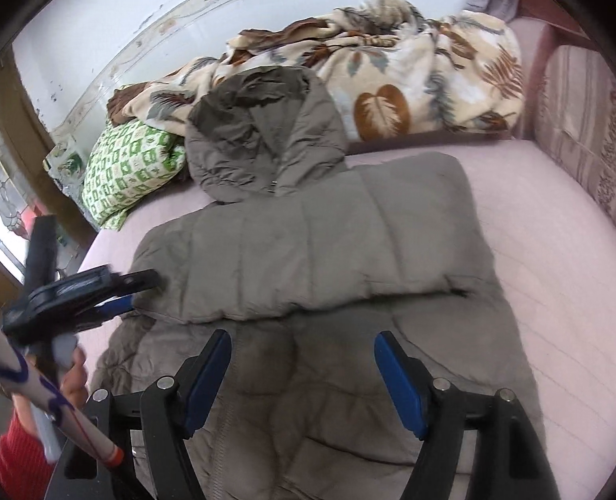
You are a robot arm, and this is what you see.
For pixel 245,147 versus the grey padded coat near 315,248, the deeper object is pixel 245,147.
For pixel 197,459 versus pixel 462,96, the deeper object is pixel 462,96.
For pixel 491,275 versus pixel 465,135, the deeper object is pixel 465,135.
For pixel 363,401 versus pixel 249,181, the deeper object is pixel 249,181.
